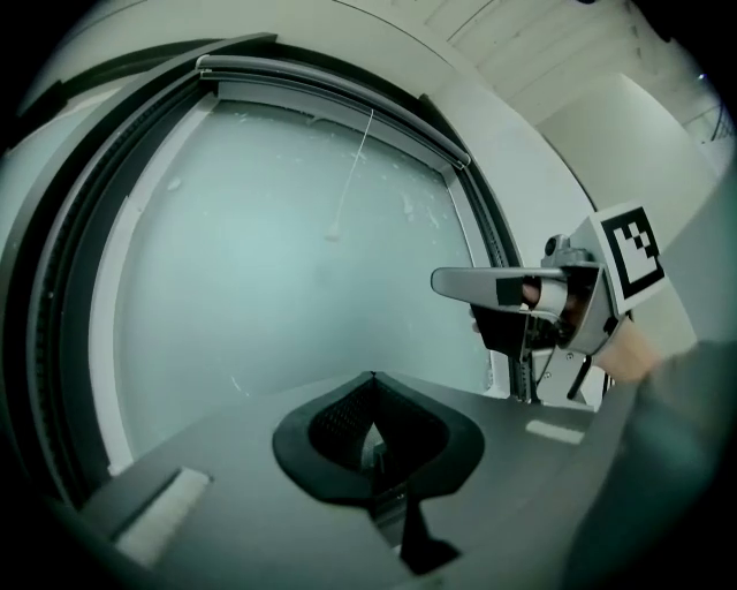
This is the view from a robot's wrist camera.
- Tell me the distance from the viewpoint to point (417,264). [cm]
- The depth is 36.4 centimetres.
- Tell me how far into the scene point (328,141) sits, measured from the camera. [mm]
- 333 millimetres from the camera.
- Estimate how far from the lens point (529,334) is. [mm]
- Its depth is about 122 millimetres.
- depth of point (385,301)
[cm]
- Its depth is about 29.8 centimetres.
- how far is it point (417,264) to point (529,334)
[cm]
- Around 26.3 centimetres.
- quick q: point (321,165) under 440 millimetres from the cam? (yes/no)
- Yes
